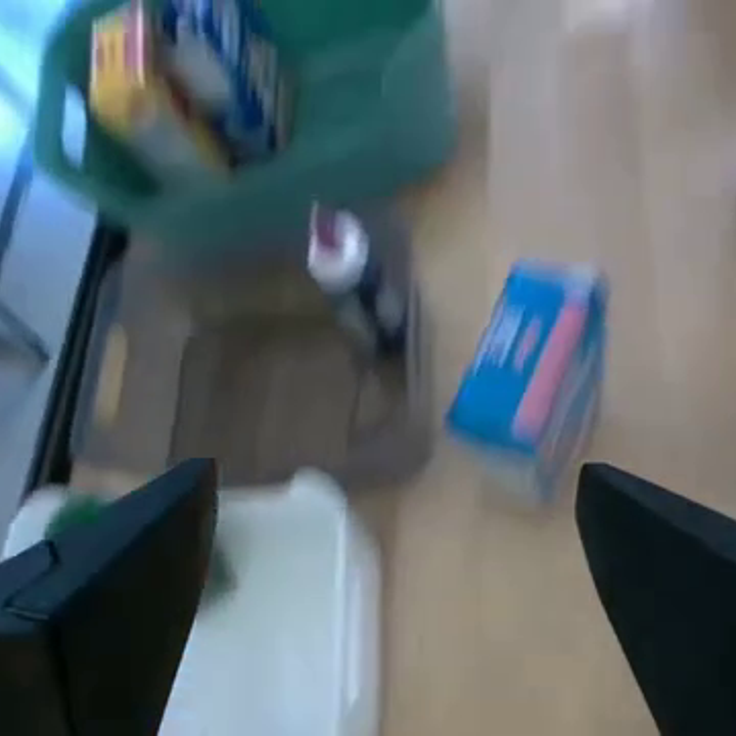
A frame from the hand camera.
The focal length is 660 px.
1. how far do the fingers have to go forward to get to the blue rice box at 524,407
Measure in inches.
4.9 inches more.
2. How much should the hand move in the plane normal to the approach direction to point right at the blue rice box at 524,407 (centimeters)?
It's 5.9 centimeters to the right and 3.8 centimeters down in the gripper's frame.
